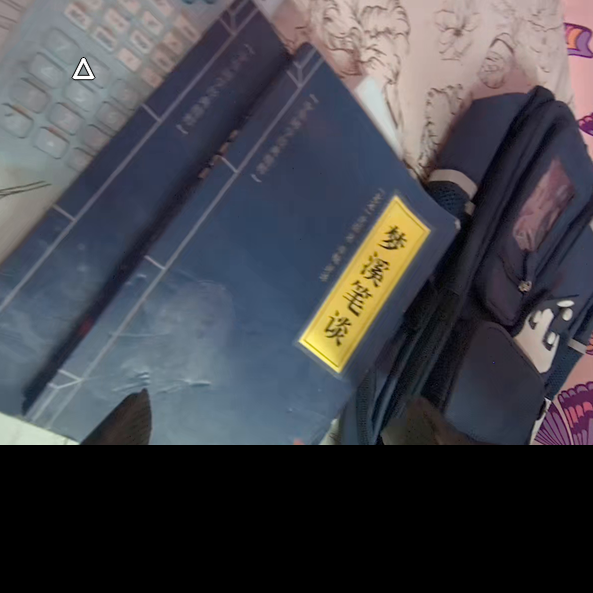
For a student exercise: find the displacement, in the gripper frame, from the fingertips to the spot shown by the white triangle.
Estimate: 7.6 cm left, 7.9 cm up and 8.1 cm forward.

